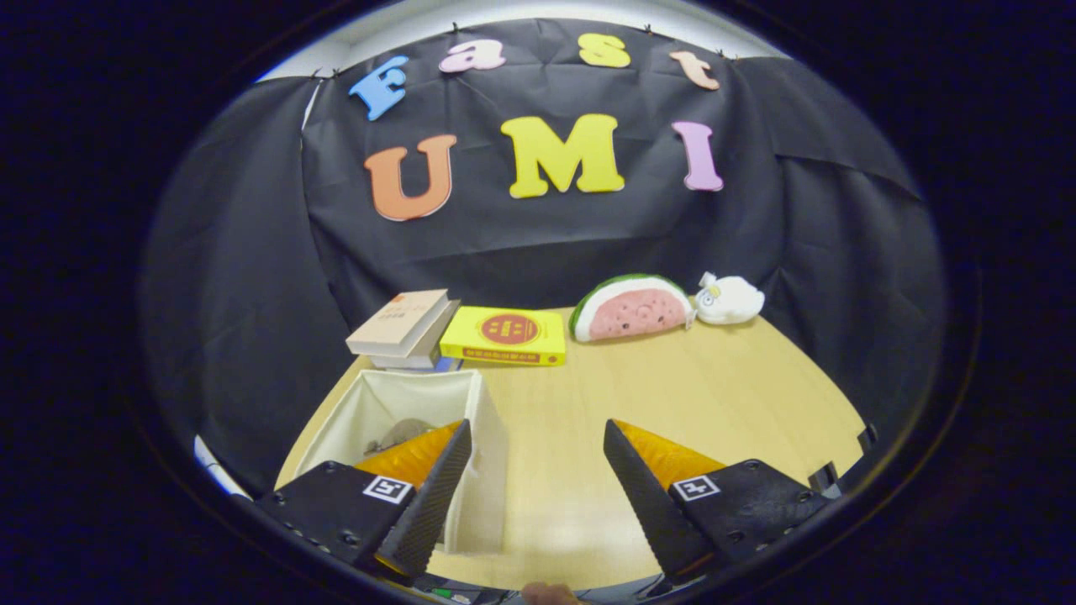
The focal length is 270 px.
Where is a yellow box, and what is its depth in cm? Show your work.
Pixel: (491, 334)
Opposite edges: (445, 331), (564, 340)
Apparent size = sqrt((564 - 445)**2 + (340 - 331)**2) = 119 px
Real size ~ 26.1 cm
Distance = focal length * real size / apparent size = 270 * 26.1 / 119 = 59.2 cm
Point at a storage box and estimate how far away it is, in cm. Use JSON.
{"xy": [387, 397], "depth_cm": 32.2}
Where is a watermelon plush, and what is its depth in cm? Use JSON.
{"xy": [636, 303], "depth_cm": 57.9}
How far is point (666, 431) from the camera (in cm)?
35.6
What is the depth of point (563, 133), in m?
0.67
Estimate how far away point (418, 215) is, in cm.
77.2
